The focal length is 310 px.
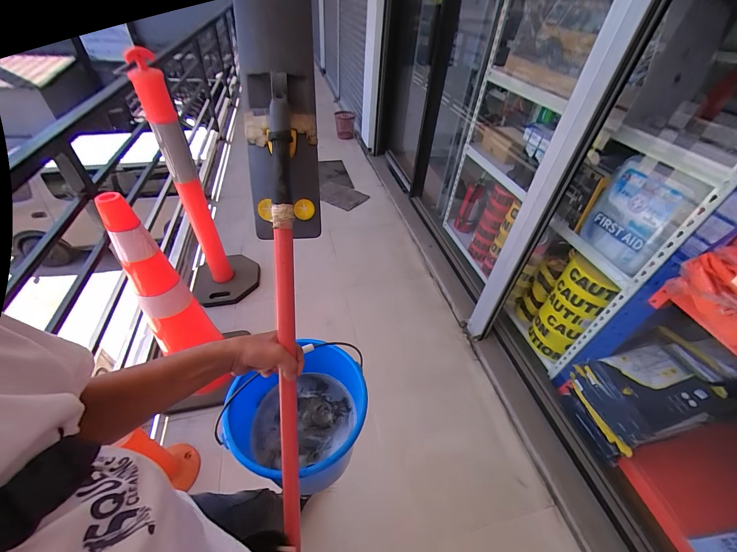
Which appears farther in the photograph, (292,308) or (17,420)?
(292,308)

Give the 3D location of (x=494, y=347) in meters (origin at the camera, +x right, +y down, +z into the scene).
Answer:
(0.612, 0.348, 1.530)

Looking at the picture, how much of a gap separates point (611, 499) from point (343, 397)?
1048 millimetres

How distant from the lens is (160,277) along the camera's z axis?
3.326 ft

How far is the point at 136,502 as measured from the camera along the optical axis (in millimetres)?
225

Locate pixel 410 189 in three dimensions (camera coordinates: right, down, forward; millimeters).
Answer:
(338, -698, 2532)

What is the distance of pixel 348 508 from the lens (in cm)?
107.8

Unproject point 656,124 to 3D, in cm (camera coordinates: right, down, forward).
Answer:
(89.7, -47.2, 97.7)

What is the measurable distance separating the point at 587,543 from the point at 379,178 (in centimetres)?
248.6

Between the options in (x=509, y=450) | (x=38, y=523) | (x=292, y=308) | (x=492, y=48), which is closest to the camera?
(x=38, y=523)

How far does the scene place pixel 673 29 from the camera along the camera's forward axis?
841mm

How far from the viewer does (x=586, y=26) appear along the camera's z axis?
1.096 metres

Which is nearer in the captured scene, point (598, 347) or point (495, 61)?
point (598, 347)

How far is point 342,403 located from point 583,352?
3.302 ft

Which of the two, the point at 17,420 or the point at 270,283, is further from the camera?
the point at 270,283

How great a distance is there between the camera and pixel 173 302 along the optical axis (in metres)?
1.069

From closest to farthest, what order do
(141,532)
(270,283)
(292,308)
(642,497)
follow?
(141,532) < (292,308) < (642,497) < (270,283)

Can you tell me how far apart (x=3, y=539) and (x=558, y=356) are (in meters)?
1.561

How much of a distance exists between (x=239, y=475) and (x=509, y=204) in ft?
5.474

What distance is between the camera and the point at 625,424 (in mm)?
1012

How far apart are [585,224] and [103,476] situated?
1364mm

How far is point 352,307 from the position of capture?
184.8 centimetres

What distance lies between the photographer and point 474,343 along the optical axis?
1572mm
